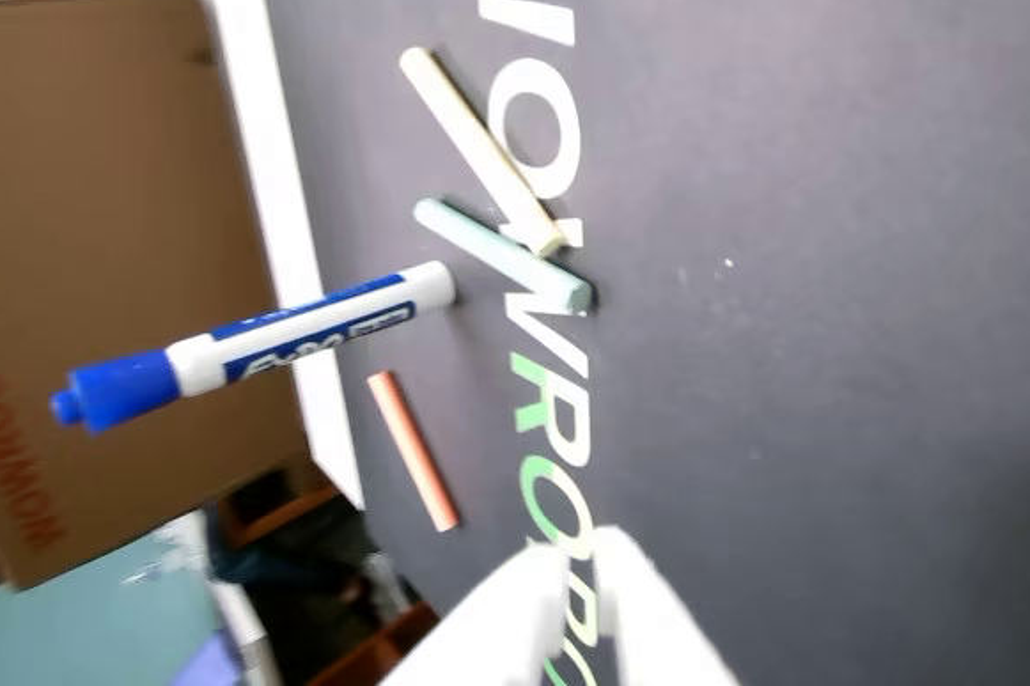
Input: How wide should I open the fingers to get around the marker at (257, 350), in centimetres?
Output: 1.7 centimetres.
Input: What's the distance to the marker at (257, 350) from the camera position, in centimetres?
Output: 18.9 centimetres.
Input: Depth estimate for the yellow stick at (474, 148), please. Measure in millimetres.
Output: 185 millimetres.
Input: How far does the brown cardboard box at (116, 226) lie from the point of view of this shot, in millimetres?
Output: 439 millimetres.
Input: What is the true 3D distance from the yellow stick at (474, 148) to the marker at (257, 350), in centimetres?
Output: 9.1 centimetres.
